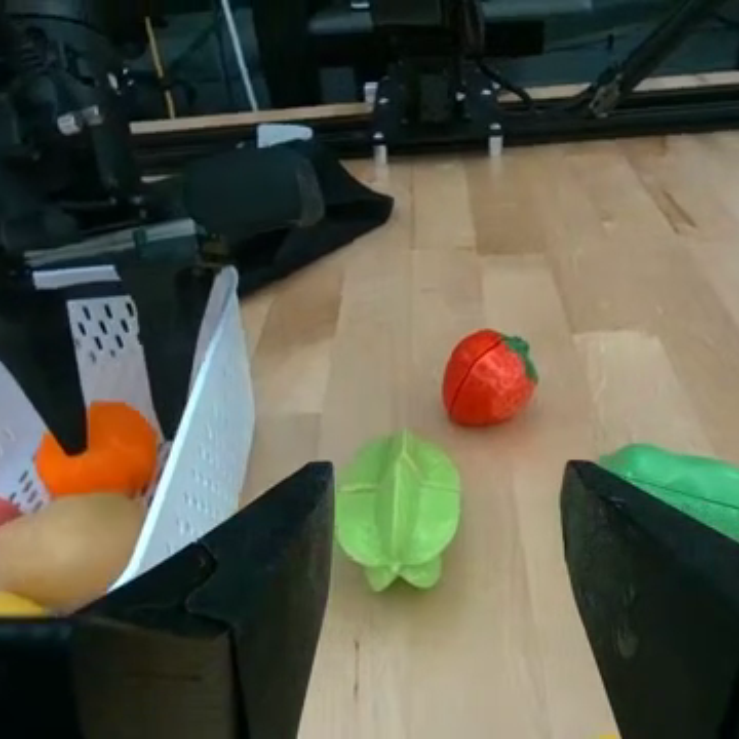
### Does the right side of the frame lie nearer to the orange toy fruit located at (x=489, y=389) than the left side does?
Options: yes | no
yes

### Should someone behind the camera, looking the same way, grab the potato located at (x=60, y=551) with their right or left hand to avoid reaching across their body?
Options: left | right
left

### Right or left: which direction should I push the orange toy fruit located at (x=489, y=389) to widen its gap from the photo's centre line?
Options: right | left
right

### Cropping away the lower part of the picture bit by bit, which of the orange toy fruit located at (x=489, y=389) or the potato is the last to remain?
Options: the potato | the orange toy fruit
the orange toy fruit

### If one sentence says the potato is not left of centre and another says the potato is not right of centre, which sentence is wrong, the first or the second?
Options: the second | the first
the first

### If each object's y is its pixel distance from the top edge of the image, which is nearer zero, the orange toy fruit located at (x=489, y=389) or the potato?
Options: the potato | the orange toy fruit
the orange toy fruit

